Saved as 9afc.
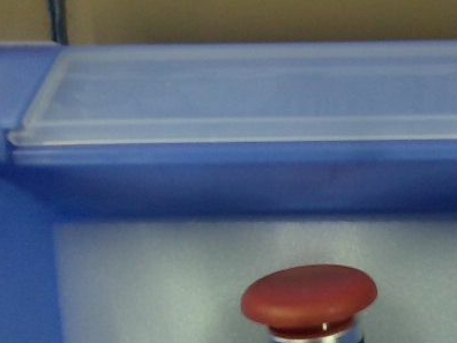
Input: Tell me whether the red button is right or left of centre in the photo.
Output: right
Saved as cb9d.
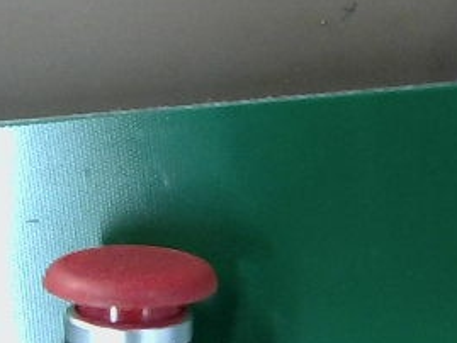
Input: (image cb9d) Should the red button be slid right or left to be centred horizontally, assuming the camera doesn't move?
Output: right
